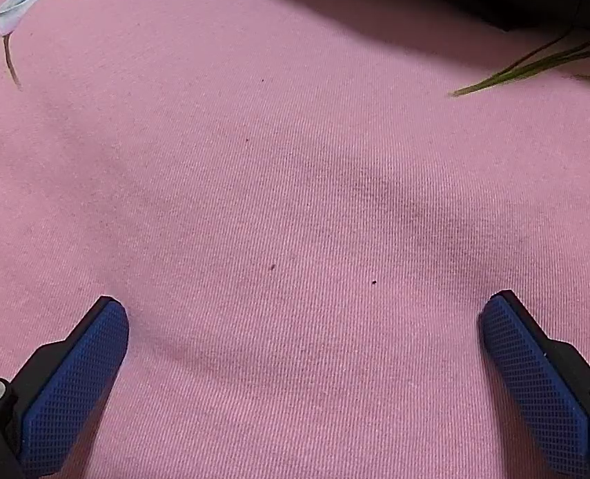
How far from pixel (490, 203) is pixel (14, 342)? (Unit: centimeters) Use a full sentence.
As the crow flies, pixel (14, 342) to pixel (490, 203) is 12.9 cm.
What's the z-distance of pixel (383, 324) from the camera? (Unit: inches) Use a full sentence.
Pixel (383, 324) is at a depth of 3.7 in.
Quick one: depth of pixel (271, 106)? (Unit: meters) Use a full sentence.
The camera is separated from pixel (271, 106) by 0.120 m.
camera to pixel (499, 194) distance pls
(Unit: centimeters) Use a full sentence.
The camera is separated from pixel (499, 194) by 10.3 cm.
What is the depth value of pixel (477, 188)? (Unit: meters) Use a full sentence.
From the lens, pixel (477, 188) is about 0.104 m away.
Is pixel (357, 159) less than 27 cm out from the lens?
yes
